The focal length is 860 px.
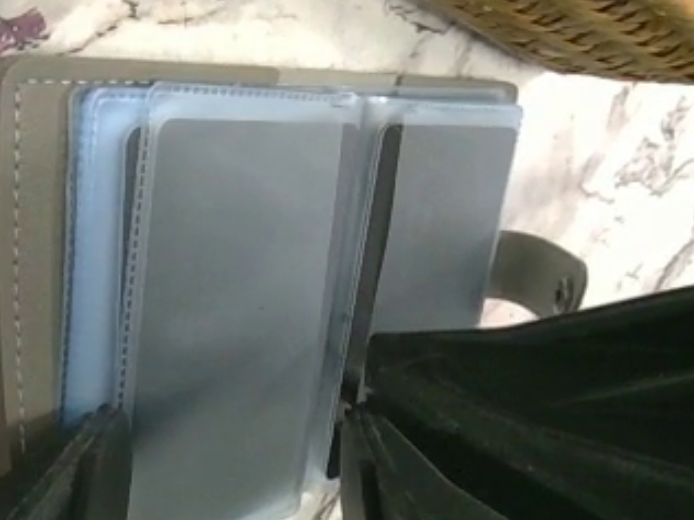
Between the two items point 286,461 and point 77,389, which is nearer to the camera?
point 77,389

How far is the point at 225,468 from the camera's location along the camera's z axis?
177mm

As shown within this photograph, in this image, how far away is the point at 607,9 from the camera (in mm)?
170

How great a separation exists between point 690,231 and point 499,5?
300 millimetres

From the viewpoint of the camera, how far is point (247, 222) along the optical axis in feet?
0.531

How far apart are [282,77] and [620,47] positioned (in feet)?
0.245

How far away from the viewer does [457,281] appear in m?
0.236

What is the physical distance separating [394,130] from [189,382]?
7.4 cm

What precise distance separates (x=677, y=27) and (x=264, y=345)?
0.101 meters

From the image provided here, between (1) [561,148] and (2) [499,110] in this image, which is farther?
(1) [561,148]

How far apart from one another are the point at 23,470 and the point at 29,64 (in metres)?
0.059

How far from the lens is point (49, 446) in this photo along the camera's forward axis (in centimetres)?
11.9

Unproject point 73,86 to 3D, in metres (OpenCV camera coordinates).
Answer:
(-0.041, -0.026, 0.129)

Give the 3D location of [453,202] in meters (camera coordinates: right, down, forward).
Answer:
(0.027, -0.014, 0.224)

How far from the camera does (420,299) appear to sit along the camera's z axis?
0.225m

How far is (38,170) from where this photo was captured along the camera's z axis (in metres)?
0.127

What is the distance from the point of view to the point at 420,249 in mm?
218

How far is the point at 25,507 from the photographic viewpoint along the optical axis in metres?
0.094

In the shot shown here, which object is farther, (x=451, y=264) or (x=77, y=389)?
(x=451, y=264)

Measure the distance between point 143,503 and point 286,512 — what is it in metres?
0.051

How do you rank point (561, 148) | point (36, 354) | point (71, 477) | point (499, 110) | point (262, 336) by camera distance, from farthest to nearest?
point (561, 148), point (499, 110), point (262, 336), point (36, 354), point (71, 477)

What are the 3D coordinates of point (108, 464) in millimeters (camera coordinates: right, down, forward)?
(-38, 33, 133)

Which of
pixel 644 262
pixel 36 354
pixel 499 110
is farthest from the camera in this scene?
pixel 644 262
